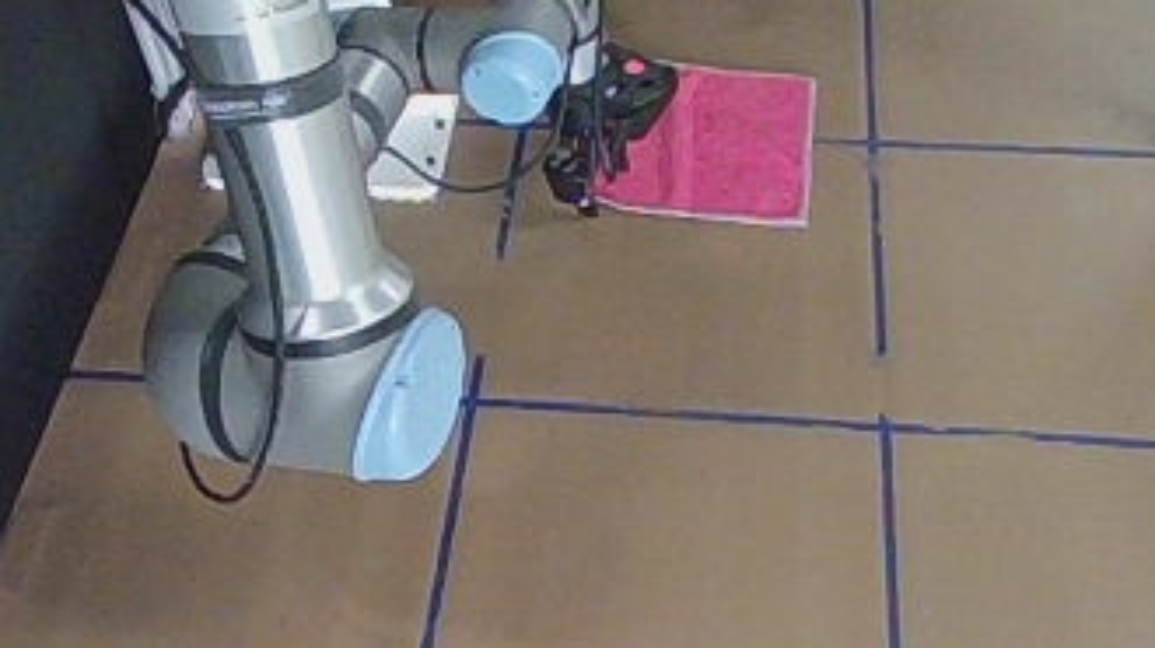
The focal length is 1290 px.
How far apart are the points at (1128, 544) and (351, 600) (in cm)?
69.5
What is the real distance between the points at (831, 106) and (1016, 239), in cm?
27.7
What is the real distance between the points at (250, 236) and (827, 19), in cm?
102.0
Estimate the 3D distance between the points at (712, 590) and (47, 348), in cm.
79.2
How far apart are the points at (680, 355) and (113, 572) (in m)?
0.565
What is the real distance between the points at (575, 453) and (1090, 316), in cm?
54.7
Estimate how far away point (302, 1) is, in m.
0.710
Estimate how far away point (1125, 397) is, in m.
1.263
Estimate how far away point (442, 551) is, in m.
1.158
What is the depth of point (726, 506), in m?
1.189
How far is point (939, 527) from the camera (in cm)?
117.7
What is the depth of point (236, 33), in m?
0.703
